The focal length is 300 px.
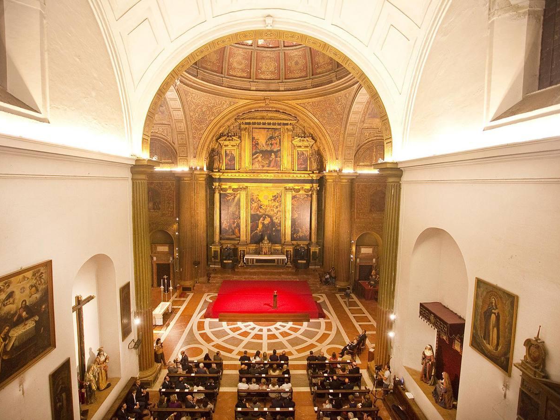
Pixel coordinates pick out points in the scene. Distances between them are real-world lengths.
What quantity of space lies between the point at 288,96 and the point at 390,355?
47.0 feet

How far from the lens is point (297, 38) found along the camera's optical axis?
8914 mm

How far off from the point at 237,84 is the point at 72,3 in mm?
11767

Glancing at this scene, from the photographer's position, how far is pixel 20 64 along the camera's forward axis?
16.8 feet

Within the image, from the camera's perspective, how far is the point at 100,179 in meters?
6.96

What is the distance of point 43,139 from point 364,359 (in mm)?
11822

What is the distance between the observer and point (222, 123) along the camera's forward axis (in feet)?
59.7

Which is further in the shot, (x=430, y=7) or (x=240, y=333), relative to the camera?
(x=240, y=333)

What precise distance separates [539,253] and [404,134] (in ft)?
16.7

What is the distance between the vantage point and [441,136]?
7.17 metres

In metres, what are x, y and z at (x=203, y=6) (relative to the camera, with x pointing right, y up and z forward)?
(-2.01, 5.35, 7.80)

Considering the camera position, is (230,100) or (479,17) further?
(230,100)

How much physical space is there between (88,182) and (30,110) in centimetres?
179

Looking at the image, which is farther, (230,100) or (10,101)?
(230,100)

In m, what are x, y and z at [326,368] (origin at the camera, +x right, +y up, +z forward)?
(1.56, -5.35, 10.05)

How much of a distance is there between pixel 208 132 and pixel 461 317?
15.6 metres

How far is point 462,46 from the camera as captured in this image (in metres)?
6.31

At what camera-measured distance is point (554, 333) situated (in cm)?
425

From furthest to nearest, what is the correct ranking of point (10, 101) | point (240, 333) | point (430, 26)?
1. point (240, 333)
2. point (430, 26)
3. point (10, 101)

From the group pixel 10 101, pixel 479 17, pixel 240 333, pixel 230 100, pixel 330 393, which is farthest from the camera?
pixel 230 100

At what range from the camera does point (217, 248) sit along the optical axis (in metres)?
20.6

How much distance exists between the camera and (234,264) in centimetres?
2070

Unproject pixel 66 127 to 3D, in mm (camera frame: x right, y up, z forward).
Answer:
(-4417, 1709, 6072)
